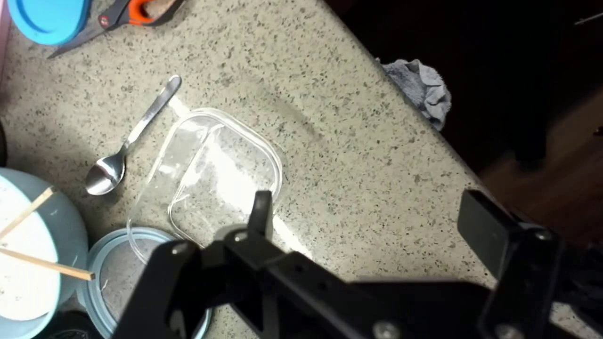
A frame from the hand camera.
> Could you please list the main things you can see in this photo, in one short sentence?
I can see a metal spoon, scissors, a clear plastic container or lid, round blue items, wooden sticks, a grey cloth and black gripper parts around a countertop.
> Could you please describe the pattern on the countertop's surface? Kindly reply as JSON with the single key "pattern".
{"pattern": "speckled"}
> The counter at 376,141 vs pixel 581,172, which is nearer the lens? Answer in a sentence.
The counter at 376,141 is nearer.
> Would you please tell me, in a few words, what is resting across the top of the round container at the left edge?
Two thin wooden sticks.
